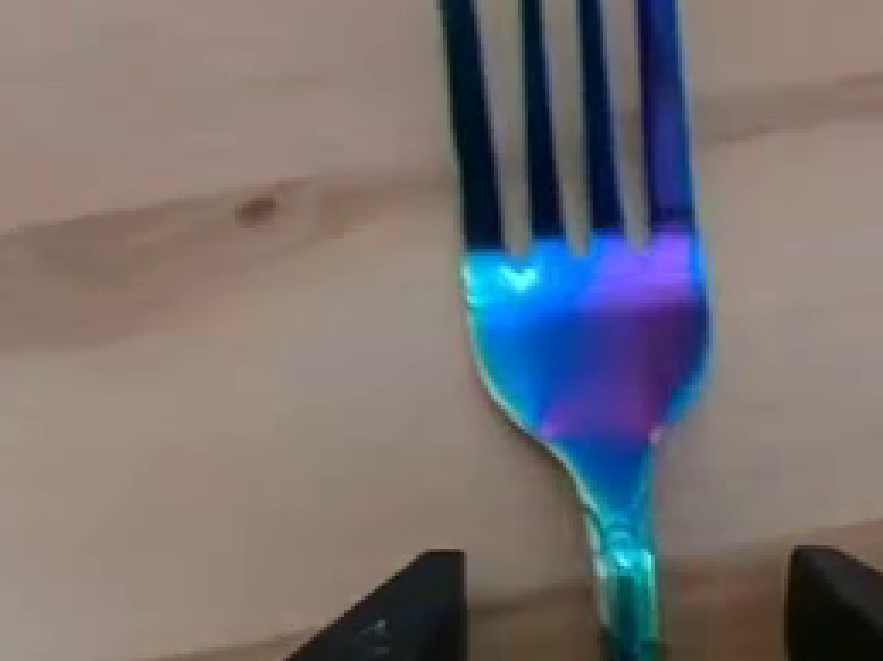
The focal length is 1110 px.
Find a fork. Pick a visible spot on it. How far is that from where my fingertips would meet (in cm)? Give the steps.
Where the fingertips would meet: at (620, 609), depth: about 11.0 cm
Fork: at (588, 301), depth: about 11.7 cm
Ahead = object depth - fingertip depth = 11.7 - 11.0 = 0.7 cm
Right of the fingertips: about -0.3 cm
Down from the fingertips: about -3.1 cm
Total distance = sqrt(ahead^2 + right^2 + down^2) = sqrt(0.7^2 + (-0.3)^2 + (-3.1)^2) = 3.2 cm
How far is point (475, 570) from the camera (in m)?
0.118
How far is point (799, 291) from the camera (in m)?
0.120
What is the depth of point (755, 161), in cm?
12.1
